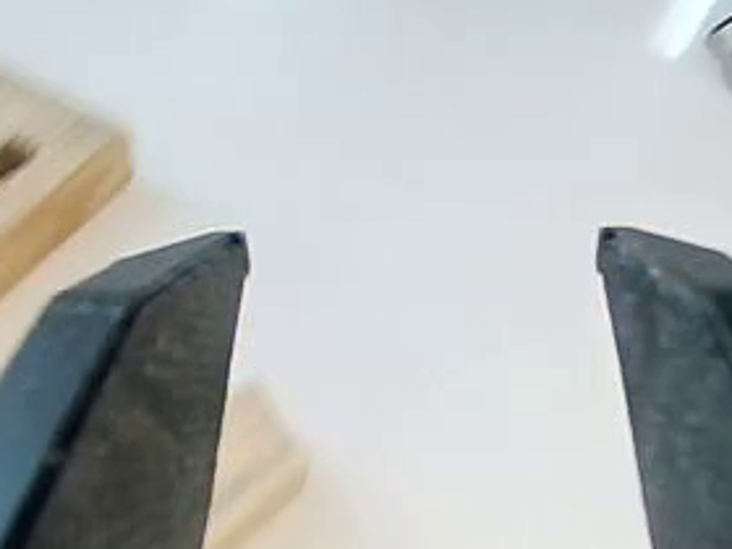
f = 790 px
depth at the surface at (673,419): 7.7 centimetres
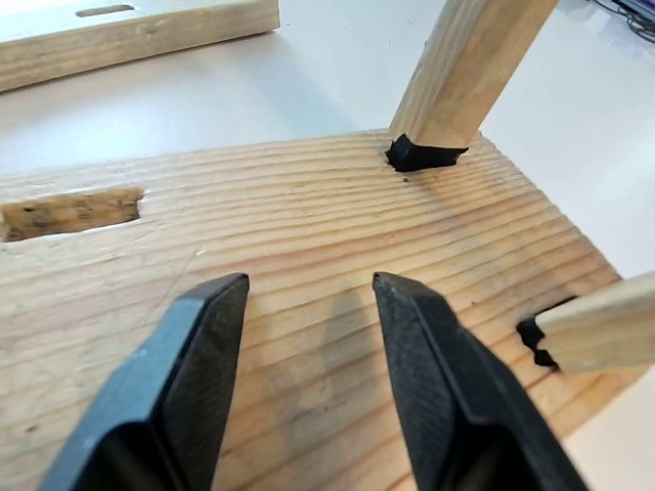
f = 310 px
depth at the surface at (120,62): 17.9 centimetres
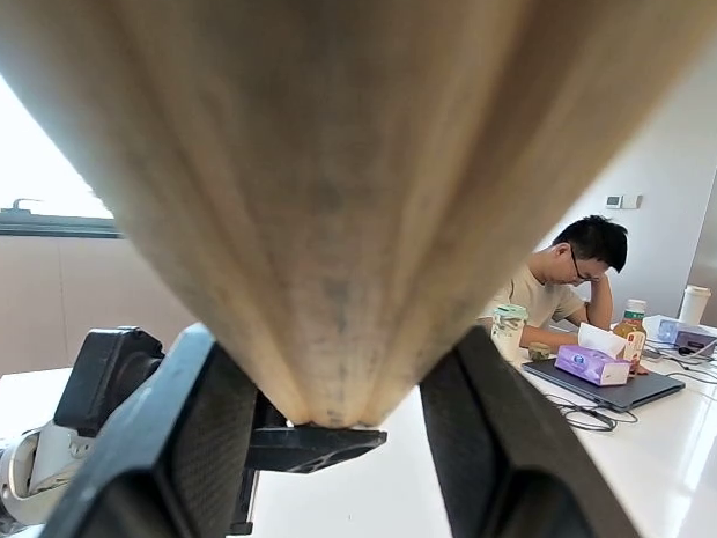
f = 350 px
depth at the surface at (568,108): 4.4 centimetres
